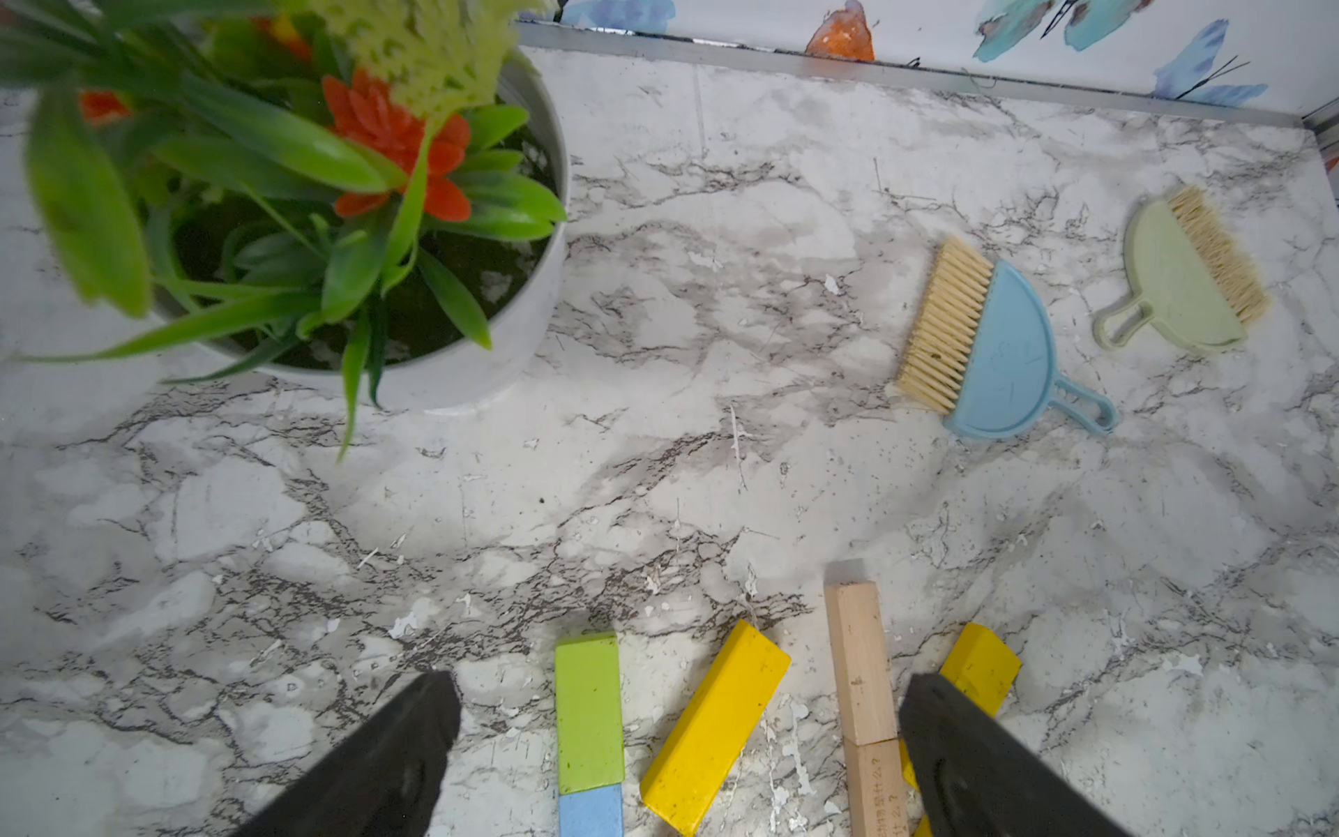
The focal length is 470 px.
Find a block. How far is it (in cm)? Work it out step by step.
Location: (685, 777)
Endpoints: (684, 711), (743, 746)
Size in the image = √((743 - 684)² + (746 - 711)²) = 69 px
True size ≈ 3.3 cm
Depth = focal length × true size / size in the image = 470 × 3.3 / 69 = 22.5 cm
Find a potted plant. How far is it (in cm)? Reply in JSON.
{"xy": [388, 245], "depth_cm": 10.1}
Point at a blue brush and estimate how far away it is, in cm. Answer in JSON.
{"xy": [978, 361], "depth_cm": 30.8}
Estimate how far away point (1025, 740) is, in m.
0.280
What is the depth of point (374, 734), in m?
0.075
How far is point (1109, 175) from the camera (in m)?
0.369
